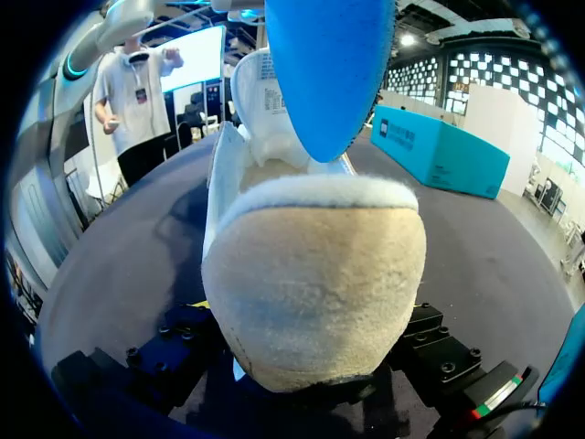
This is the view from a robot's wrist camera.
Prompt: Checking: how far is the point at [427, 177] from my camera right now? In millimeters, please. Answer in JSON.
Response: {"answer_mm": 319}

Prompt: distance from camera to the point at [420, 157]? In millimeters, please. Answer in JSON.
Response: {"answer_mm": 334}

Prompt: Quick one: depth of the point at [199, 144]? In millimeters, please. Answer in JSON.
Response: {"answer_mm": 551}

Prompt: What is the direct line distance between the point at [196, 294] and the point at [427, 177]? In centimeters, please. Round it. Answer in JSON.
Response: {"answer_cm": 41}

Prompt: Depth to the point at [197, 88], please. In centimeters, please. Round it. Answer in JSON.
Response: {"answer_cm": 297}

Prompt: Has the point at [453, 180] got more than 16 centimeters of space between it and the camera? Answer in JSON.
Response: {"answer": true}

